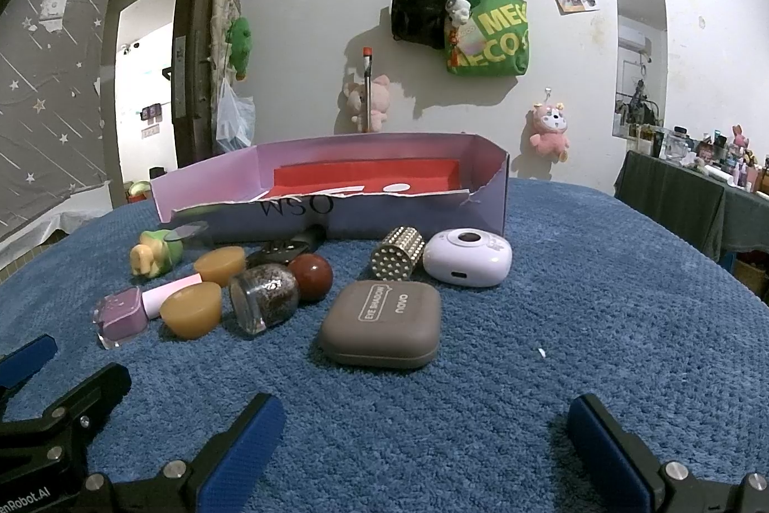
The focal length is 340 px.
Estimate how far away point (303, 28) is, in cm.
105.6
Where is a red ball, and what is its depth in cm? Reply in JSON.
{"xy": [311, 276], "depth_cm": 16.6}
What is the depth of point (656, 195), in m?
1.089
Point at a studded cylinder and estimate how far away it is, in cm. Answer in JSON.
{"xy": [397, 259], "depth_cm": 19.0}
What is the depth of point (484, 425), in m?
0.111
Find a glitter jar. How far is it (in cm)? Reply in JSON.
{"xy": [263, 295], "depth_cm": 14.6}
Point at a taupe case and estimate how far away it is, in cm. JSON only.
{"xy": [383, 323], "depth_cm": 13.1}
